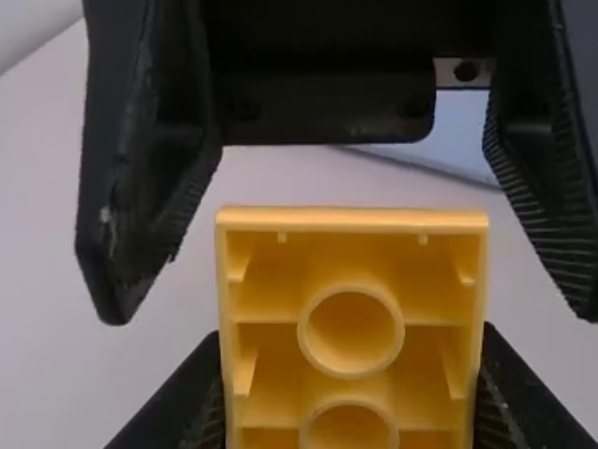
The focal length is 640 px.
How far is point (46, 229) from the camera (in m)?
0.415
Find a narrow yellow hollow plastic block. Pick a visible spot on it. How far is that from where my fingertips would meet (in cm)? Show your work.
Where the fingertips would meet: at (348, 363), depth ≈ 9.5 cm
Narrow yellow hollow plastic block: at (352, 309), depth ≈ 8.1 cm
Ahead = object depth - fingertip depth = 8.1 - 9.5 = -1.4 cm
Right of the fingertips ≈ 0.0 cm
Down from the fingertips ≈ -1.2 cm
Total distance = √(ahead² + right² + down²) = √((-1.4)² + 0.0² + (-1.2)²) = 1.8 cm
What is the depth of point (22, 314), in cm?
36.0
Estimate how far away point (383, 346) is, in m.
0.079
